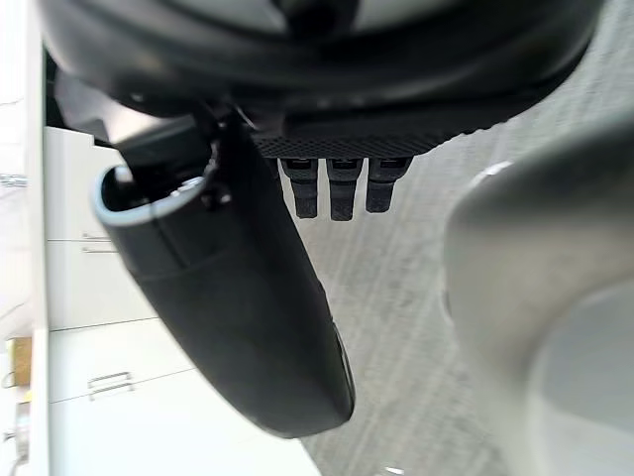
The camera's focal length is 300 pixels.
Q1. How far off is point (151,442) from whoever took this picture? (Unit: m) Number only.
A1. 0.95

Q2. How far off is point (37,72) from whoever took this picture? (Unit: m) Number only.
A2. 0.86

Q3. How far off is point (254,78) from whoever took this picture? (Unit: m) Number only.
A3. 0.05

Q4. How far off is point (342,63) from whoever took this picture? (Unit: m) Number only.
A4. 0.05

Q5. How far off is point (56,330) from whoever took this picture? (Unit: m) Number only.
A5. 1.20

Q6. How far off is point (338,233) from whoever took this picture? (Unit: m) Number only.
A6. 0.95

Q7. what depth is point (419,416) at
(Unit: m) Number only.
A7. 0.74

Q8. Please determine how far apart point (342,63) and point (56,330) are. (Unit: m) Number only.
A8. 1.61

